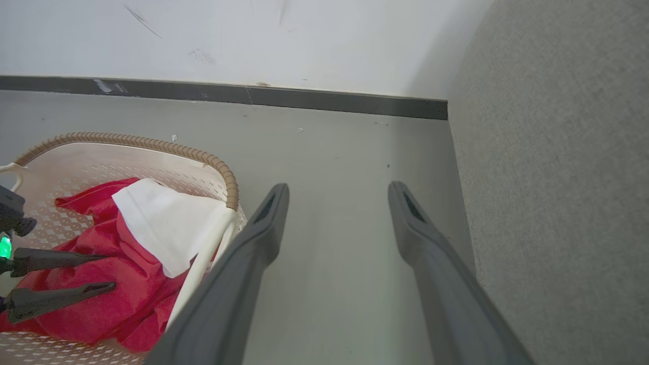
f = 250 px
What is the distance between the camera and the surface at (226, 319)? 0.056 metres from the camera.
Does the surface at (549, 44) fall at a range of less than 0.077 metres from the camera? No.
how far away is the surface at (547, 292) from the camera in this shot Maybe 0.142 metres.
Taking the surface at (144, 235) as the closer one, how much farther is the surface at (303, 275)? Looks like 0.082 metres.
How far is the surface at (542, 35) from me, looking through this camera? Close to 0.169 metres.
